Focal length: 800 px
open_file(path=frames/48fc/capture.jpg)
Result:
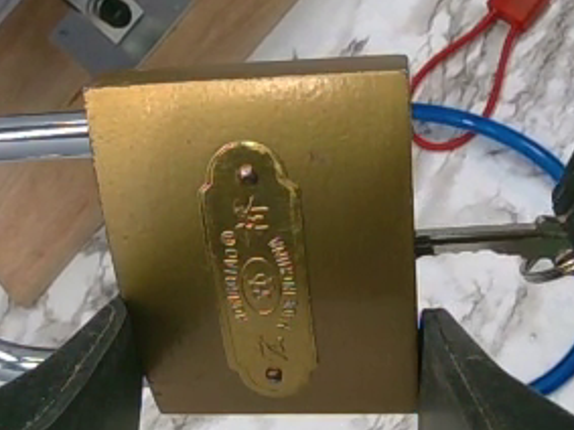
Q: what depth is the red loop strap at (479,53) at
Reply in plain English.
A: It's about 562 mm away.
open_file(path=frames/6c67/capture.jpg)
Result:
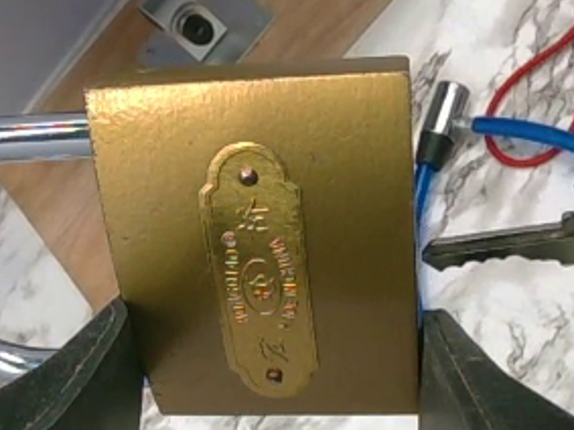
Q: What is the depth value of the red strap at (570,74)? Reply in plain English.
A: Somewhere near 528 mm.
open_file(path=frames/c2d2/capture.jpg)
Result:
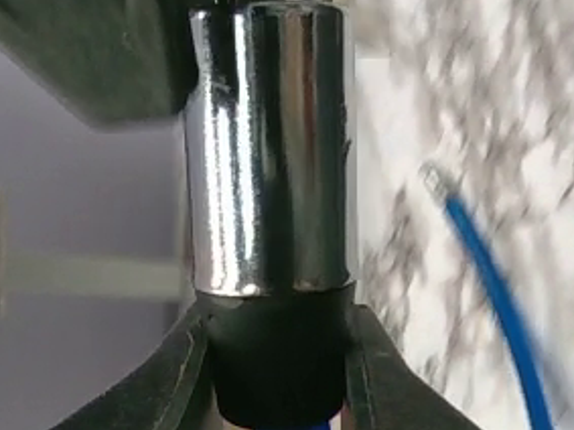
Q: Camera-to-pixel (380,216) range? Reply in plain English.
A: Somewhere near 579 mm.
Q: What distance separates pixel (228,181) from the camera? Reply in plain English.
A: Pixel (228,181) sits about 110 mm away.
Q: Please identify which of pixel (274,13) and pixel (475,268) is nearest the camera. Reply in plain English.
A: Looks like pixel (274,13).
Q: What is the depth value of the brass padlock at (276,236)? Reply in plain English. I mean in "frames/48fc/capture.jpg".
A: 127 mm, roughly.
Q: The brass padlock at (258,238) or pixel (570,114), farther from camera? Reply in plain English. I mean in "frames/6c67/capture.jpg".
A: I think pixel (570,114).
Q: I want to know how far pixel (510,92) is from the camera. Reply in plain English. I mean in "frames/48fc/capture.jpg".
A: Pixel (510,92) sits about 546 mm away.
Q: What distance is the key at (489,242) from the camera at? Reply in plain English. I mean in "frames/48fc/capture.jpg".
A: 138 mm.
